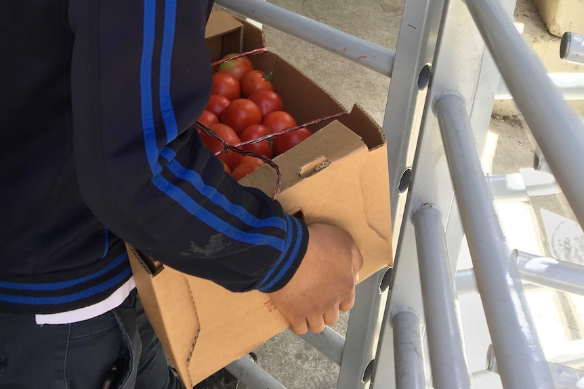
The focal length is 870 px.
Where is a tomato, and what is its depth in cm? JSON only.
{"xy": [218, 145], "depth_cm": 118.2}
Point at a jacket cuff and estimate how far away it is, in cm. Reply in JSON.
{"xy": [287, 256], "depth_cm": 94.9}
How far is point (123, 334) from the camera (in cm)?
103.2
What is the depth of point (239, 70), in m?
1.367
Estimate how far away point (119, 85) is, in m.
0.771
